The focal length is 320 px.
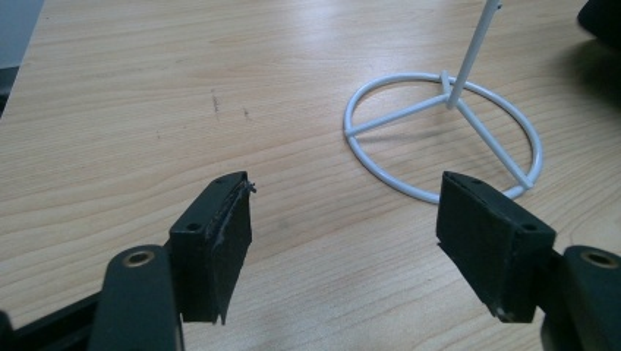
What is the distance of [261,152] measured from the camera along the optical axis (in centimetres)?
21.0

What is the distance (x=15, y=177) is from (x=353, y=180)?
0.207 meters

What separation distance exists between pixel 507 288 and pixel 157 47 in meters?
0.324

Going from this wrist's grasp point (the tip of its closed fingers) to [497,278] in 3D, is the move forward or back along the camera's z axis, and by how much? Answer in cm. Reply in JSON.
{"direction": "back", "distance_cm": 3.8}

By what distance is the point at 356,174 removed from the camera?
20.0 centimetres

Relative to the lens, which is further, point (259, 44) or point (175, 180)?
point (259, 44)

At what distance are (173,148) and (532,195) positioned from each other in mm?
229

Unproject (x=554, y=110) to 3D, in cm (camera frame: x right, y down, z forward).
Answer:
(19.3, -5.1, 24.7)

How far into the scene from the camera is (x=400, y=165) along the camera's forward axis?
0.205 meters

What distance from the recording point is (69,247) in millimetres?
163

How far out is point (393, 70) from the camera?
0.910 ft

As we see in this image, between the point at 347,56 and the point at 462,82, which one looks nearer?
the point at 462,82

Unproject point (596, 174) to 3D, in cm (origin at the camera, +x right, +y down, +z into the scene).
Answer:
(18.6, 0.0, 20.4)

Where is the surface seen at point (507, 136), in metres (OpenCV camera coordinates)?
(0.142, -0.027, 0.225)

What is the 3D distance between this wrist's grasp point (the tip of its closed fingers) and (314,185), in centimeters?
8.2

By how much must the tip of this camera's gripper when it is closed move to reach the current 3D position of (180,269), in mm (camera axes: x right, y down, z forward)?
(-38, 14, -45)

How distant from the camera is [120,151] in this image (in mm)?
209

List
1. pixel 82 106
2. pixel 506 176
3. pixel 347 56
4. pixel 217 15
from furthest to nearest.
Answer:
pixel 217 15, pixel 347 56, pixel 82 106, pixel 506 176

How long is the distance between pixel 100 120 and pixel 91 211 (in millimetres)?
82

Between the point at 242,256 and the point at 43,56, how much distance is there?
315 mm

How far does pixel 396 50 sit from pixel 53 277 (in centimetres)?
30.5

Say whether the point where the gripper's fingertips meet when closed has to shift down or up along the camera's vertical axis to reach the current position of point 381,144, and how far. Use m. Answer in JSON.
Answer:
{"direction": "up", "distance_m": 0.028}

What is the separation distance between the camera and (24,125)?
22.2cm

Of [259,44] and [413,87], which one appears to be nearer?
[413,87]

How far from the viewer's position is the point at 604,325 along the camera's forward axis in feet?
0.157

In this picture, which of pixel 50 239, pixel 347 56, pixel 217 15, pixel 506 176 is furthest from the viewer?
pixel 217 15

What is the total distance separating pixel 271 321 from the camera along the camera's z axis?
0.469ft
